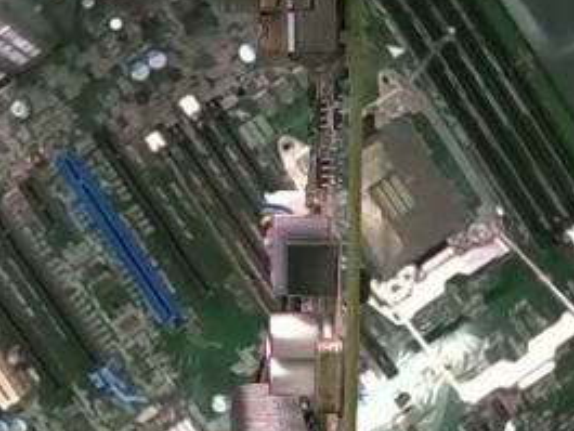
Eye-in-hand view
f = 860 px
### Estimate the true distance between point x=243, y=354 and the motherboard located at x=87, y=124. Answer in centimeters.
12.8 centimetres

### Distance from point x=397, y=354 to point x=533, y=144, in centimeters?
11.6 centimetres

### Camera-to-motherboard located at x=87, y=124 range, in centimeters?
38.8 centimetres

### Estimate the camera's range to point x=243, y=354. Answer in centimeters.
39.7 centimetres

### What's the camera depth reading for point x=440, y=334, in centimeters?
40.3 centimetres

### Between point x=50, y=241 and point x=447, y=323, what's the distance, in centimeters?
18.8 centimetres

